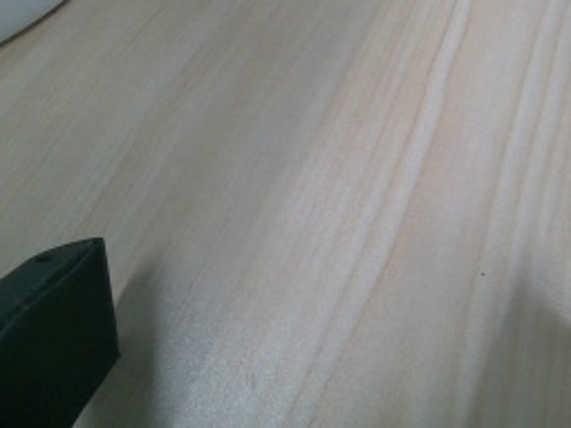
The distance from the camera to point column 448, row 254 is 11 cm.
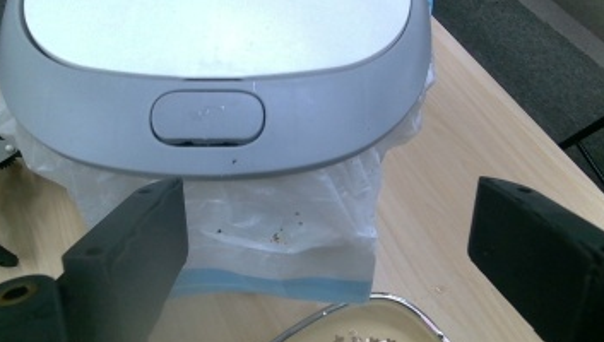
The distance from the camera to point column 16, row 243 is 36 cm.
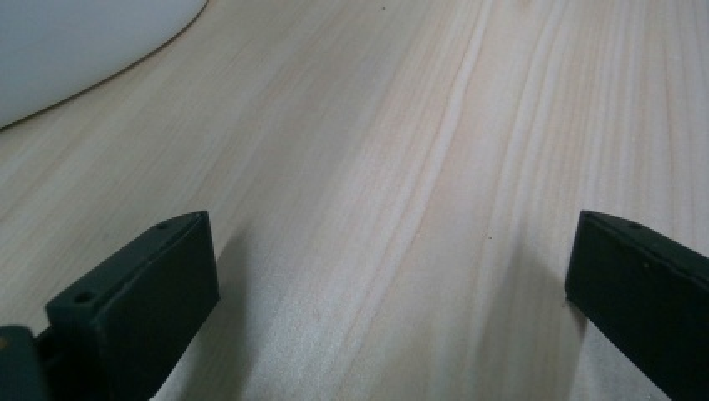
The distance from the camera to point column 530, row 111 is 13 cm.
